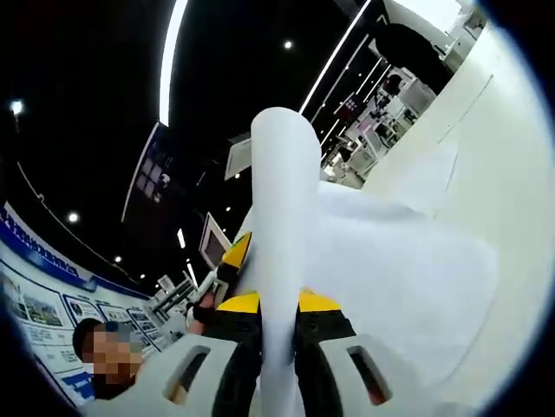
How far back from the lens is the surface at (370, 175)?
around 0.86 m
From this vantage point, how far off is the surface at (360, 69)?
around 3.74 m
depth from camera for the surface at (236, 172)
around 3.73 m
